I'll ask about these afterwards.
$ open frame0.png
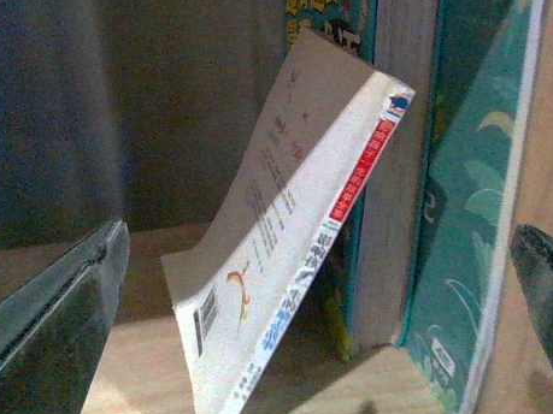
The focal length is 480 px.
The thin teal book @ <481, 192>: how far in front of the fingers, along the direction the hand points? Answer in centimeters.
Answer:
10.1
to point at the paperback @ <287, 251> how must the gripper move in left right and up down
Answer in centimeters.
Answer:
left by 0.3 and down by 9.1
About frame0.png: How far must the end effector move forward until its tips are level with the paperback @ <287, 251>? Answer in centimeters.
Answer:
9.2
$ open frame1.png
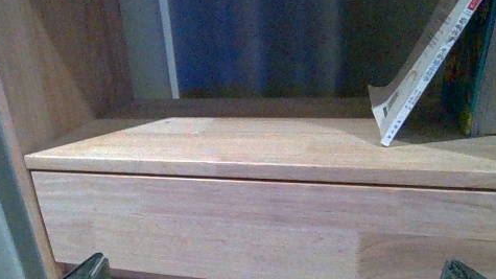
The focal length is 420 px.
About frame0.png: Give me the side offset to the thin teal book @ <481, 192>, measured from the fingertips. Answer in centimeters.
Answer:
right by 8.6
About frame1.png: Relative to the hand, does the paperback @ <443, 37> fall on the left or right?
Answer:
right
